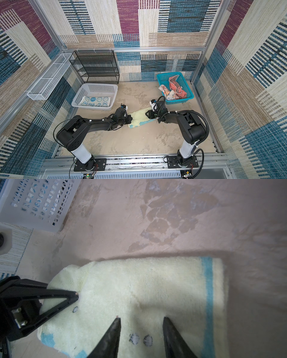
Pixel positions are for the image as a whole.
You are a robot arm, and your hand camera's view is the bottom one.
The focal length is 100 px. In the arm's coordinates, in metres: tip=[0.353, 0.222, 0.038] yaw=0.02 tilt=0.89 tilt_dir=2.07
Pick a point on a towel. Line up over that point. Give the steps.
Towel: at (147, 284)
Going straight down, the gripper lands at: (144, 323)
Offset right in the picture ≈ 0.006 m
Offset up in the picture ≈ 0.036 m
Picture right, in the arm's axes = (cos(yaw), sin(yaw)) = (cos(0.02), sin(0.02)) = (1.000, 0.020)
Picture up, in the arm's axes = (-sin(yaw), cos(yaw)) = (-0.020, 1.000)
Move = offset right * picture right + offset up * picture up = 0.006 * (1.000, 0.020) + 0.036 * (-0.020, 1.000) = (0.005, 0.036) m
New position = tip + move = (0.353, 0.222) + (0.005, 0.036) = (0.358, 0.258) m
Distance to move = sqrt(0.005^2 + 0.036^2) = 0.036 m
Lined up before moving (within 0.02 m)? 0.036 >= 0.02, so no
